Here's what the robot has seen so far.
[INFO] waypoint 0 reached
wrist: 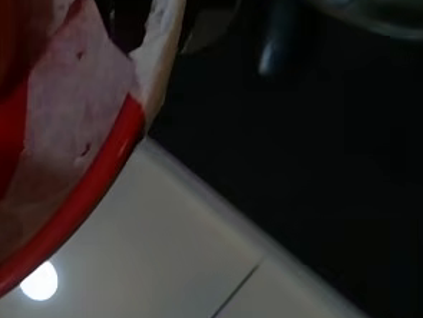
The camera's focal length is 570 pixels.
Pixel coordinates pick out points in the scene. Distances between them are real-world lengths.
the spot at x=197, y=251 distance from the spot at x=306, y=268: 12 cm
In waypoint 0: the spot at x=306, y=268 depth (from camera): 67 cm
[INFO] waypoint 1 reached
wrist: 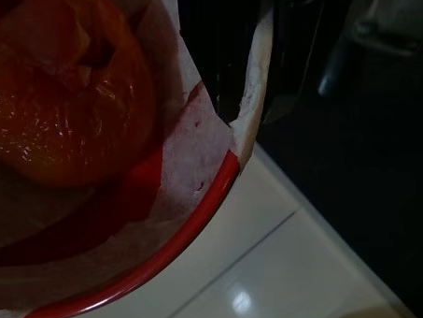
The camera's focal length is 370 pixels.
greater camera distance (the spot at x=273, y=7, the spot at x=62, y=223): the spot at x=62, y=223
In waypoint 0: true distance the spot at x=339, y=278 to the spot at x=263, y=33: 28 cm
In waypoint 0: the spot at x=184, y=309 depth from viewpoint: 67 cm
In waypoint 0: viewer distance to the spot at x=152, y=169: 66 cm
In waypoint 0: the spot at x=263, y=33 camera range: 64 cm
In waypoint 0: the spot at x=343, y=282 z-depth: 67 cm
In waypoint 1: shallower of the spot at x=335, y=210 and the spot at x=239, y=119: the spot at x=239, y=119
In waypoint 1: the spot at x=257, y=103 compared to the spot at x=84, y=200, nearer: the spot at x=257, y=103
